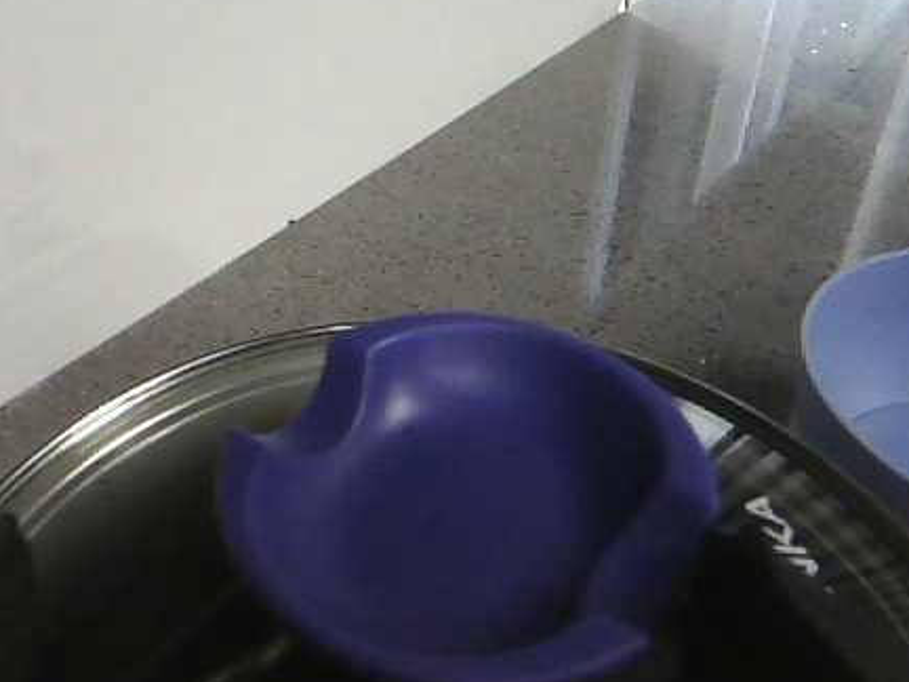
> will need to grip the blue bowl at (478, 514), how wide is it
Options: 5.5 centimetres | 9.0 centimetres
5.5 centimetres
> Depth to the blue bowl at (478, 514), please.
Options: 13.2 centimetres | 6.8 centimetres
13.2 centimetres
